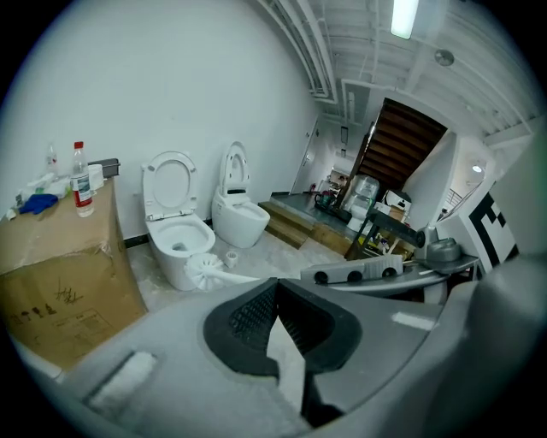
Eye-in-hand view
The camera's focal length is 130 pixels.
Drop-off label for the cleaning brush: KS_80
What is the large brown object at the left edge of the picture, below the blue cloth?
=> It is a cardboard box.
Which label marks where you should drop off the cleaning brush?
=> The cleaning brush should go to the drop-off labelled KS_80.
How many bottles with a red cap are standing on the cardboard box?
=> One bottle.
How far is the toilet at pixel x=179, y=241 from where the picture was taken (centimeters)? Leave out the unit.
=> 78
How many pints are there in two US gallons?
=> There are 16 pints in two US gallons.
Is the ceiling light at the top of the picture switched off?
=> No, the ceiling light is on.
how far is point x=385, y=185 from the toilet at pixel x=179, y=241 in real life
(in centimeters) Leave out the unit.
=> 415
